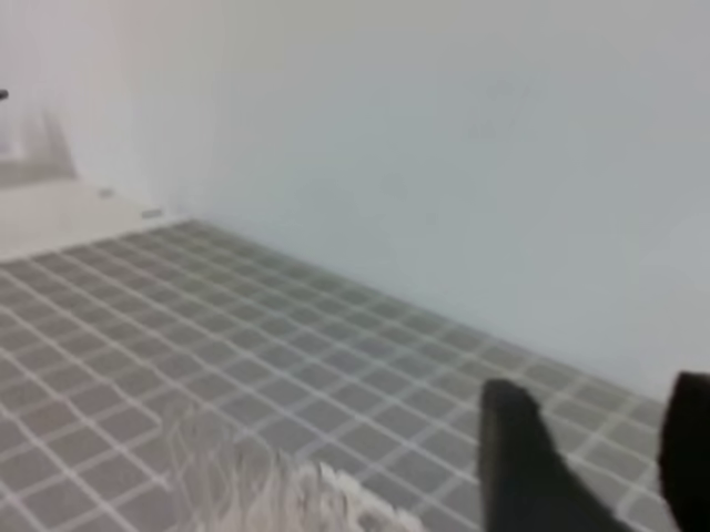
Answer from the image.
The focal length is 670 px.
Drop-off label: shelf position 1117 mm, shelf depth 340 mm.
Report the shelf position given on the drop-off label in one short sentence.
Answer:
The shelf position is 1117 mm.
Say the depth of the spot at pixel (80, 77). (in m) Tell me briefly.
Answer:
Close to 1.107 meters.
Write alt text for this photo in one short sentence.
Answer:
A blurry view of a grey surface with a pale grid of lines, a pale wall behind it and dark gripper fingers at the lower right.
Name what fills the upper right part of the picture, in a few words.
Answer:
A plain pale wall
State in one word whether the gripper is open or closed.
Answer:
Open
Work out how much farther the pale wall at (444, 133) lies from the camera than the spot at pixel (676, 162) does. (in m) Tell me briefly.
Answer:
Depth difference is 0.135 meters.
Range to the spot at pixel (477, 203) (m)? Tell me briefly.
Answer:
The depth is 0.661 meters.
